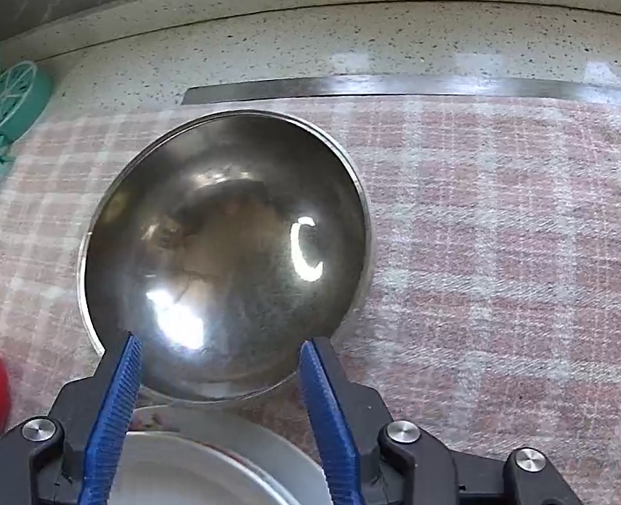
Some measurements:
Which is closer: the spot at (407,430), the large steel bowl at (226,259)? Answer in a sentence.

The closer one is the spot at (407,430).

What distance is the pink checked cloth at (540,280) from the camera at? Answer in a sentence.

Its depth is about 0.216 m.

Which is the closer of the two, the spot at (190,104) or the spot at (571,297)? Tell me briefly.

The spot at (571,297), it seems.

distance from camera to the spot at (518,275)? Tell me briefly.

Close to 0.220 m.

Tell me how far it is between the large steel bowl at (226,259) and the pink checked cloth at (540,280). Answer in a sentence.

The distance is about 0.163 m.

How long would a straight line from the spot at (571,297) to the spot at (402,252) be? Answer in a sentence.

My estimate is 0.098 m.

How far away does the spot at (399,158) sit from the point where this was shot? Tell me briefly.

Depth: 0.262 m.

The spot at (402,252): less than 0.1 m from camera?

No.

